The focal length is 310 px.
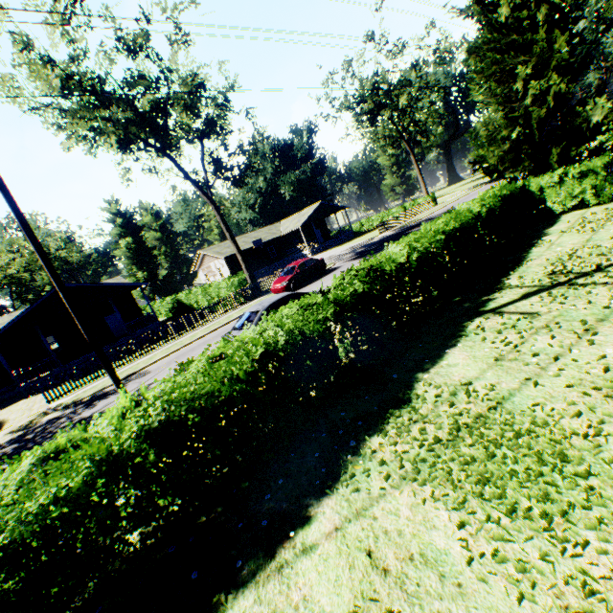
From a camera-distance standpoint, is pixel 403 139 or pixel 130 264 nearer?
pixel 403 139

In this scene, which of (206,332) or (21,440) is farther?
(206,332)

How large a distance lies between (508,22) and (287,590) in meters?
24.4

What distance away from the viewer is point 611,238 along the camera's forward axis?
8648 millimetres

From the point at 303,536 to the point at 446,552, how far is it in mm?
1641

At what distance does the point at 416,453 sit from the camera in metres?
4.19

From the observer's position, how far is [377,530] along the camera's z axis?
346cm

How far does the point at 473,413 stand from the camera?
4543 millimetres

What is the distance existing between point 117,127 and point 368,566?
3088cm

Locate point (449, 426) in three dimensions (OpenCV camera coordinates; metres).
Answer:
(2.09, 1.76, 4.48)

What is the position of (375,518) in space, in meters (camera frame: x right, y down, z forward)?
(0.81, 2.49, 3.59)

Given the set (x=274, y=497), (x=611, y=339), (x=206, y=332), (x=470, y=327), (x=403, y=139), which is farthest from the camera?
(x=403, y=139)

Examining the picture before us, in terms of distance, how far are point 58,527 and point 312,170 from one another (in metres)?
62.0

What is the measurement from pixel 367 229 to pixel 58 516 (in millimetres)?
54769

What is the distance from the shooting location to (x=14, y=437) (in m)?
13.1

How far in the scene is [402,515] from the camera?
3504 mm

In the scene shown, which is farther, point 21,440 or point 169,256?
point 169,256

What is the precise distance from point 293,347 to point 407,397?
2.21 metres

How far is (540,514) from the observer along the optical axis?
2949mm

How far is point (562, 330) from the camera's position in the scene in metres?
5.58

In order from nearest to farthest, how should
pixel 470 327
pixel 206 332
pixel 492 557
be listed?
pixel 492 557
pixel 470 327
pixel 206 332

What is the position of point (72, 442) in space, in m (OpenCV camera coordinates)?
(-3.29, 1.90, 4.30)

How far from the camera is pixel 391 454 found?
4.41 meters
